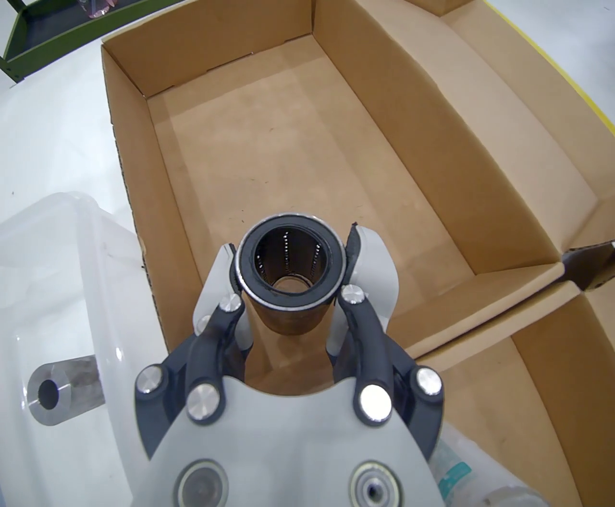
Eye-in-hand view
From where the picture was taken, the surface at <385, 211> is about 191 millimetres away.
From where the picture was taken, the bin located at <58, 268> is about 170 millimetres away.
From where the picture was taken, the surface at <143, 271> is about 127 millimetres away.
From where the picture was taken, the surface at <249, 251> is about 107 millimetres away.
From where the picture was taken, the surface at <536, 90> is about 232 millimetres away.
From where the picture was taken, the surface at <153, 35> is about 191 millimetres away.
